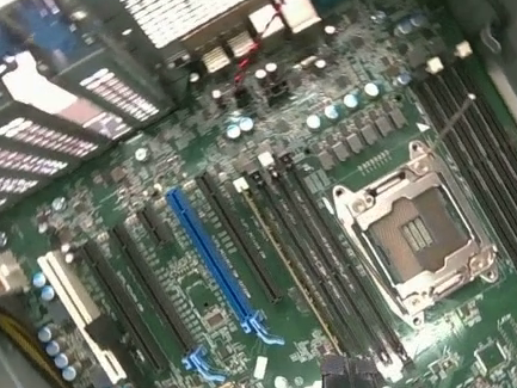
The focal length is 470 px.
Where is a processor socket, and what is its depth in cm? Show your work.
Position in the image: (411, 221)
Edges: (383, 176), (451, 291)
Apparent size = √((451 - 383)² + (291 - 176)²) = 134 px
Real size ≈ 8.3 cm
Depth = focal length × real size / apparent size = 470 × 8.3 / 134 = 29.1 cm
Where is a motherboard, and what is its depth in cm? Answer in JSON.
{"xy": [342, 196], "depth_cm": 29.3}
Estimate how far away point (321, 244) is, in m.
0.290
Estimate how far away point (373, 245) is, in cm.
29.1
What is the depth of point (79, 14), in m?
0.173
